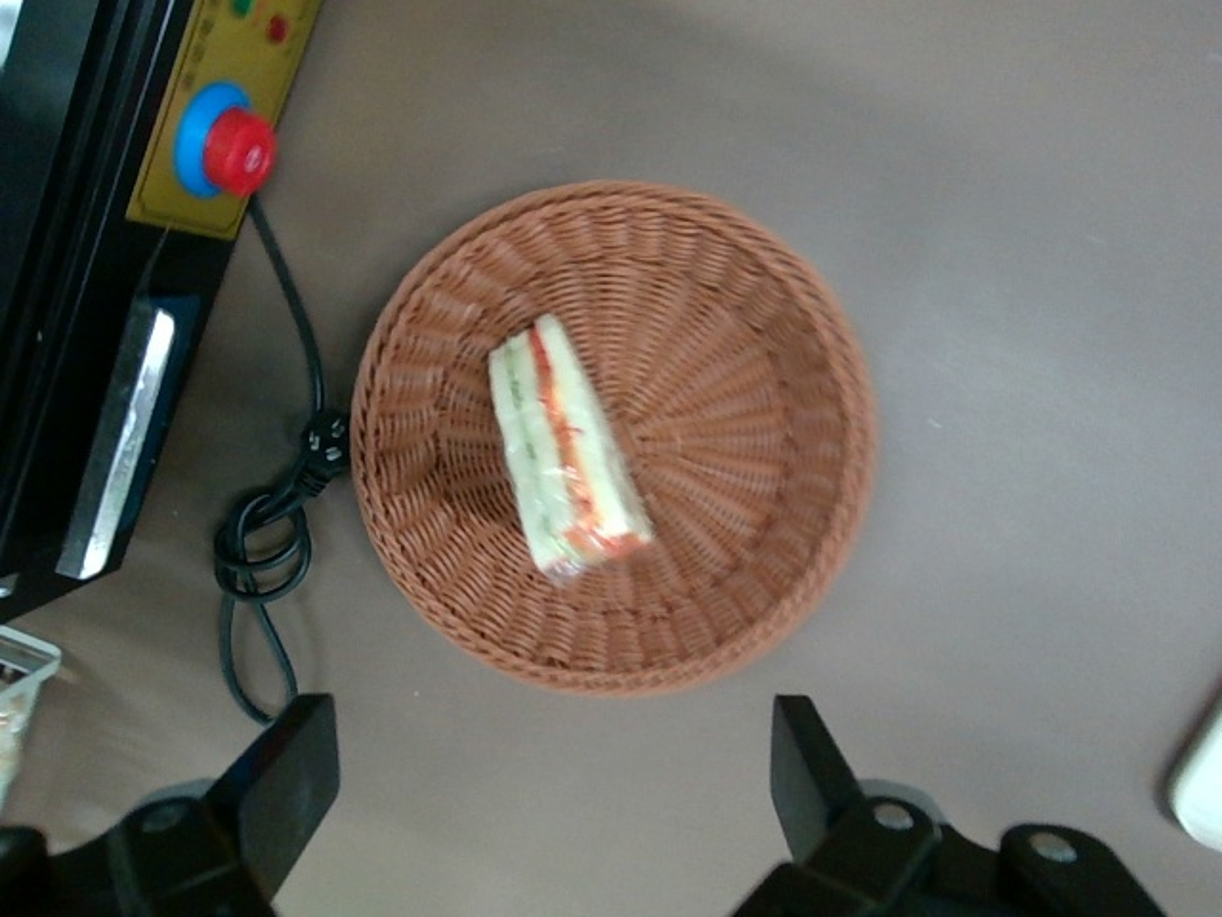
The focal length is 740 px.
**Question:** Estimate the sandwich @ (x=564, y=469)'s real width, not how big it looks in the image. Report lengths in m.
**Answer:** ~0.055 m

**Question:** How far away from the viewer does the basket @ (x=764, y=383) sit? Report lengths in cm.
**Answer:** ~44.3 cm

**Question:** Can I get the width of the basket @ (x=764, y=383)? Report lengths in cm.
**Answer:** ~28.9 cm

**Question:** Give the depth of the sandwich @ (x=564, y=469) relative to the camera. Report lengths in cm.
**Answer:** ~36.7 cm

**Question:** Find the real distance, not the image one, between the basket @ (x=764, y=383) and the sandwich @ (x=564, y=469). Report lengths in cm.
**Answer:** ~14.7 cm

